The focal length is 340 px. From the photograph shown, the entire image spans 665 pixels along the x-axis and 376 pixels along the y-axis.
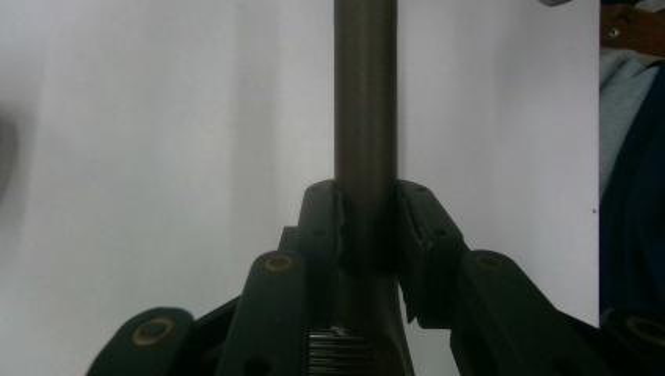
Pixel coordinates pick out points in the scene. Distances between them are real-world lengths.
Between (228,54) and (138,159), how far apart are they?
0.070 metres

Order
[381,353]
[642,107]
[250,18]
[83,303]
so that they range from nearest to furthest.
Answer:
[381,353]
[83,303]
[250,18]
[642,107]

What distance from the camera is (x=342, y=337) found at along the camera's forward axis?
81 millimetres

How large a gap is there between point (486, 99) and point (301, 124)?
9.8 cm

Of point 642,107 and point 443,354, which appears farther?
point 642,107

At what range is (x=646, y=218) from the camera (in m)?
0.242

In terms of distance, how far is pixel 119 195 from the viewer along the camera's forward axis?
6.54 inches

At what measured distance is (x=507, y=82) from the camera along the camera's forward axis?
0.181 m

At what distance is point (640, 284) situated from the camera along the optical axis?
23.8 cm

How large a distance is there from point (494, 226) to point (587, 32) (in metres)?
0.121

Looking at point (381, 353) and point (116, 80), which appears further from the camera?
point (116, 80)

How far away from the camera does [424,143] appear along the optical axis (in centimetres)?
17.5

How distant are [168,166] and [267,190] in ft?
0.166

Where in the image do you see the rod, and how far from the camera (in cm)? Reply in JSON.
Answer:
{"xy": [364, 118], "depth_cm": 8.1}

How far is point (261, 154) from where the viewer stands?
17.1cm

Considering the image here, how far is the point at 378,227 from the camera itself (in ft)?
0.268

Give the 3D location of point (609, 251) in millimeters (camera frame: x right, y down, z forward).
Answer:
(208, 48, 254)

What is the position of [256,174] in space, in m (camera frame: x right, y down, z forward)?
(-0.038, -0.007, 0.170)
